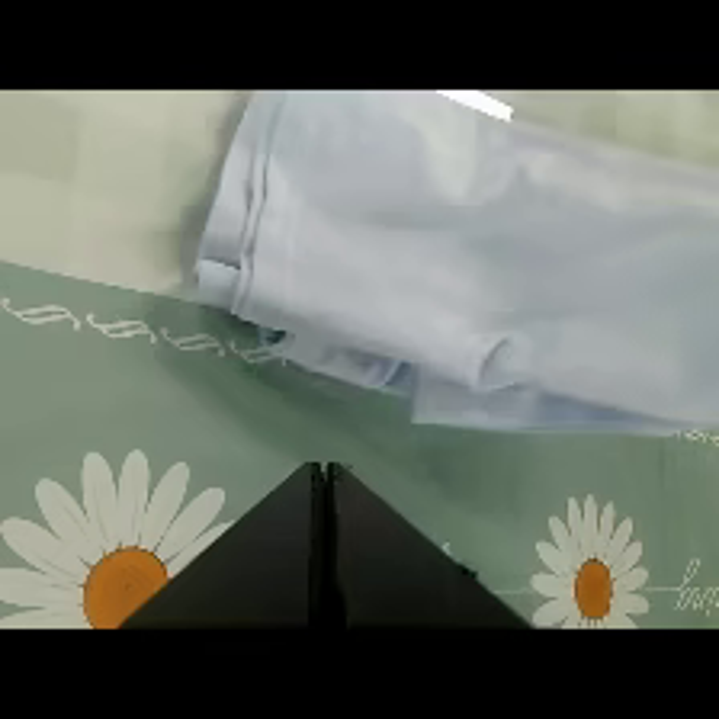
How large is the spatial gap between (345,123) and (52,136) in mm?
163

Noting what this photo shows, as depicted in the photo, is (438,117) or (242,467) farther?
(438,117)

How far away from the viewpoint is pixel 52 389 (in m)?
0.318

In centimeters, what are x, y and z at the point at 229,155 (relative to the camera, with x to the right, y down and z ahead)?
(-5.2, -10.7, 38.2)

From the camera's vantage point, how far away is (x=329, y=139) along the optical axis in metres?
0.419

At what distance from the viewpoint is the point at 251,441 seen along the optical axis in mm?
368

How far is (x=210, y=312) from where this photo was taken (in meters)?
0.364

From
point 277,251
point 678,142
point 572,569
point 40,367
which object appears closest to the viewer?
point 40,367

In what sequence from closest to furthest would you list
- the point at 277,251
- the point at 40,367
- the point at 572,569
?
1. the point at 40,367
2. the point at 277,251
3. the point at 572,569

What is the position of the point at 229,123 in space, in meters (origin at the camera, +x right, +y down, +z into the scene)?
(-0.053, -0.124, 0.384)

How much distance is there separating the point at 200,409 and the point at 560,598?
265 millimetres

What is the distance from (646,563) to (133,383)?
15.06 inches

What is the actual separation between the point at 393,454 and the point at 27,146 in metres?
0.232

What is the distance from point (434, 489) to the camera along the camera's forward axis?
43.0 centimetres

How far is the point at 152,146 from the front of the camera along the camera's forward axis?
0.359 meters

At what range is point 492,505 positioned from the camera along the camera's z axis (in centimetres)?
45.4

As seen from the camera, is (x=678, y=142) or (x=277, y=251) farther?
(x=678, y=142)

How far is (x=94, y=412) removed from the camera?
327 mm

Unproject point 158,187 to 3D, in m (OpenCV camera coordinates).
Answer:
(-0.082, -0.085, 0.357)

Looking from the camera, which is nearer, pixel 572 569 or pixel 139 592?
pixel 139 592

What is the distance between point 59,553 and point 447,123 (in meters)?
0.331

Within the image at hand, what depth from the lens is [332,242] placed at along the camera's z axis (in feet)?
1.350

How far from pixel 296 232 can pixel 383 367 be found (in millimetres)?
86
